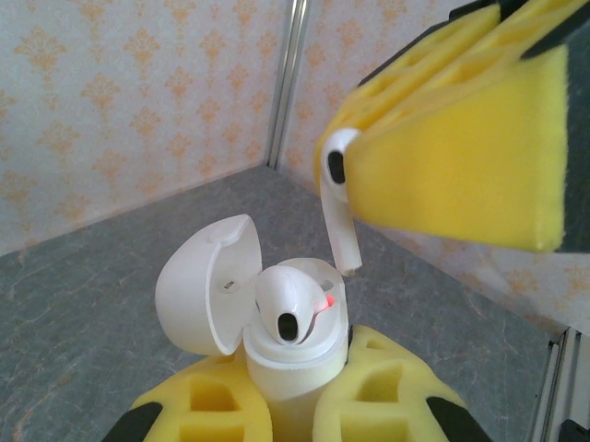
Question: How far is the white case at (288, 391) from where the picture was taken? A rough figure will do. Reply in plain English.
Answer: Depth: 7 cm.

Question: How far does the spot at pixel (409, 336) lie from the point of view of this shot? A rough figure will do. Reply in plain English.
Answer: Approximately 57 cm.

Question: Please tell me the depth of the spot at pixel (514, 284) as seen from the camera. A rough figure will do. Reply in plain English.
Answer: Around 69 cm.

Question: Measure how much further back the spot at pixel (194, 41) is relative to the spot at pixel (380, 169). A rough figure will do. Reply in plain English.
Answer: Something like 57 cm.

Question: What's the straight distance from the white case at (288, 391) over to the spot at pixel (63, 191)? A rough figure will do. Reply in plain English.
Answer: About 64 cm apart.

